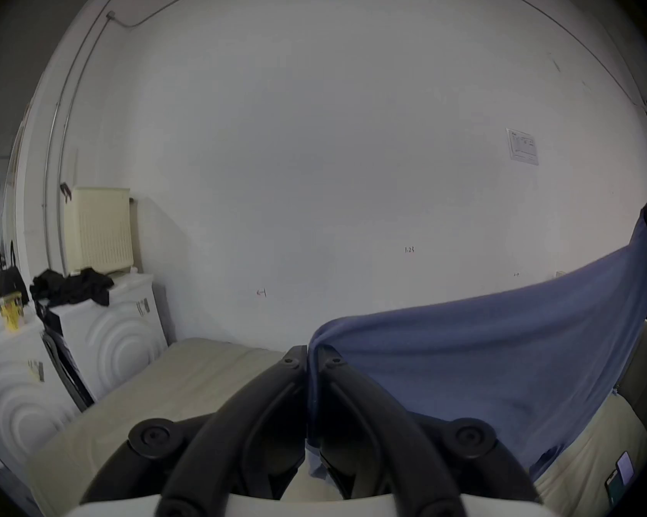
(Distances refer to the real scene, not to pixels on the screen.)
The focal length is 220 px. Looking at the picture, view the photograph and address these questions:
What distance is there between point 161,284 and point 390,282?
1.216 m

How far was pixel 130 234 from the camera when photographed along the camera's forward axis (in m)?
0.907

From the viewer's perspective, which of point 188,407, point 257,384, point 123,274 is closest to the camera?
point 257,384

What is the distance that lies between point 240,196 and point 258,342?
706 millimetres

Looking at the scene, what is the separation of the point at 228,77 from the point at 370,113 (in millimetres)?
726

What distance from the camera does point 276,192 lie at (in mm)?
861

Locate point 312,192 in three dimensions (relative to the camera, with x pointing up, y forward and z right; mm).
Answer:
(265, 847, -41)

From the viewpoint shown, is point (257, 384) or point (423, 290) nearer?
point (257, 384)

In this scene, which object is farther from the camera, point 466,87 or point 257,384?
point 466,87

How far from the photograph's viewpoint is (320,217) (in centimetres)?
86.4

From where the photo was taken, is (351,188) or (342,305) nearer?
(351,188)

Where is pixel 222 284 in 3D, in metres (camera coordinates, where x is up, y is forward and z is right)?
(-0.127, 0.973, -0.481)

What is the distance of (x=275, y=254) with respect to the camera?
2.998ft

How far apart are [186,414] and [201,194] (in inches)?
36.16

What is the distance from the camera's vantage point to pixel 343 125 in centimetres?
77.8

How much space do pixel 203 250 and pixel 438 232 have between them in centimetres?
106.6

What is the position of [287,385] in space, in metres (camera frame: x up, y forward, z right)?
(-0.049, 0.074, -0.013)

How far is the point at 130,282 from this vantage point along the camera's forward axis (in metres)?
0.755

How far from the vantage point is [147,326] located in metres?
0.825

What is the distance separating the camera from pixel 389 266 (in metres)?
0.871

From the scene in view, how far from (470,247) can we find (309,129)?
84.8 cm

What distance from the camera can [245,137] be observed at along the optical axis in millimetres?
824

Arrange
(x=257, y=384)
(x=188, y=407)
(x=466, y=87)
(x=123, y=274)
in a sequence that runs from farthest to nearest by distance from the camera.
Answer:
(x=123, y=274), (x=466, y=87), (x=188, y=407), (x=257, y=384)
